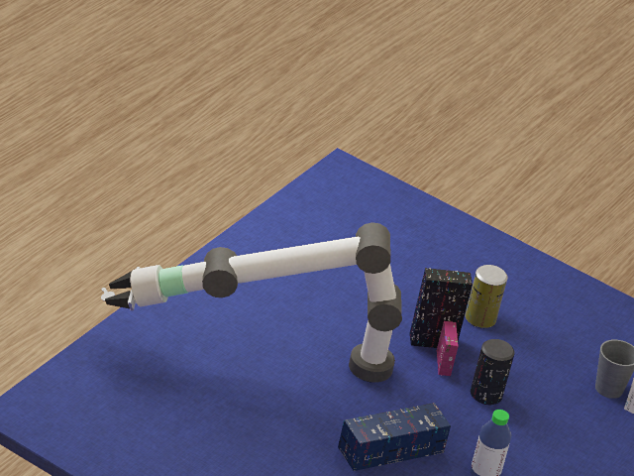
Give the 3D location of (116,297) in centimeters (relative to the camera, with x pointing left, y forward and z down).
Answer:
(38.8, 441.4, 11.4)

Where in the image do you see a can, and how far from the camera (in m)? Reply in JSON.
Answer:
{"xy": [485, 297], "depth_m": 4.670}

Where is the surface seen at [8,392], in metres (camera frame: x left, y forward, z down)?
(0.585, 4.326, 0.292)

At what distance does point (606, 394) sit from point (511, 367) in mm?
199

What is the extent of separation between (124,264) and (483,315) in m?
1.677

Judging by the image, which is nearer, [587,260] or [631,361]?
[631,361]

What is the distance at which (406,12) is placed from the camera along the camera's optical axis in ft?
24.465

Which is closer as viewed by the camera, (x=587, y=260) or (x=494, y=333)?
(x=494, y=333)

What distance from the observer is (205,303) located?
15.221ft

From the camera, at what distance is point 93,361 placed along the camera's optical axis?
4.438m

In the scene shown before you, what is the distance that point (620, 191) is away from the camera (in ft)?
22.337

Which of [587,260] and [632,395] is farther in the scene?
[587,260]

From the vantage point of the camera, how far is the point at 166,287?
4.399 m

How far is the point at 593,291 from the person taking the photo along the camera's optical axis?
4.892 metres

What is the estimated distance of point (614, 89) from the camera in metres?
7.277

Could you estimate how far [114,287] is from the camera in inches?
176.00

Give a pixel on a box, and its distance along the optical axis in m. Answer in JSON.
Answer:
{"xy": [447, 348], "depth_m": 4.536}

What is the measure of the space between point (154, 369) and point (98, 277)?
1651mm

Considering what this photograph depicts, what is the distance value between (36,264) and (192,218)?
0.504 meters
